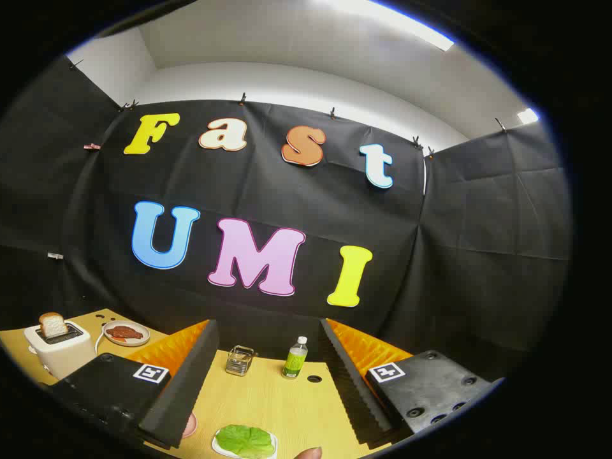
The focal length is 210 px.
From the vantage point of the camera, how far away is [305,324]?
0.79 m

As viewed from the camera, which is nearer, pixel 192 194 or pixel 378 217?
pixel 192 194

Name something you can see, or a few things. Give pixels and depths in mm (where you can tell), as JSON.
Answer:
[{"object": "leafy greens", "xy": [245, 440]}, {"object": "pale wood-grain table", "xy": [274, 401]}, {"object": "tan-crusted white bread slice", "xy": [53, 324]}, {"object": "white tray", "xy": [219, 449]}, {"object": "white plate", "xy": [126, 333], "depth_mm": 476}, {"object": "toaster", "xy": [59, 350]}]

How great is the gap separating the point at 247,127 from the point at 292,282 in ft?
2.72

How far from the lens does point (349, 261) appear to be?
34.07 inches

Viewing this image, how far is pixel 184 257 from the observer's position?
2.411ft

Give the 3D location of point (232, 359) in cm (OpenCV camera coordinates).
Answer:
(-22.3, 49.2, 52.7)

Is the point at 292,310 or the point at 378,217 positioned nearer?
the point at 292,310

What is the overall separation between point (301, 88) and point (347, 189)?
2.812 feet

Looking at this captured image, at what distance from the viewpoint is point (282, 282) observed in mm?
794

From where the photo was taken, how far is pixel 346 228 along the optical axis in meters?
0.88

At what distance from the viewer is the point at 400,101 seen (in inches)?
47.75

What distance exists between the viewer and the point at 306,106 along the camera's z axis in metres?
1.02

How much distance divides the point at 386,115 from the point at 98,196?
1812 millimetres

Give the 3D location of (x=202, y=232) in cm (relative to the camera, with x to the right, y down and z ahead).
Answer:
(-41.0, 1.0, 76.0)

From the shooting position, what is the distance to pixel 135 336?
49.3 cm

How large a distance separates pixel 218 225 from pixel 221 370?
63.6cm

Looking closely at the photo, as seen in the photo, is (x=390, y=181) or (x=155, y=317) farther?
(x=390, y=181)
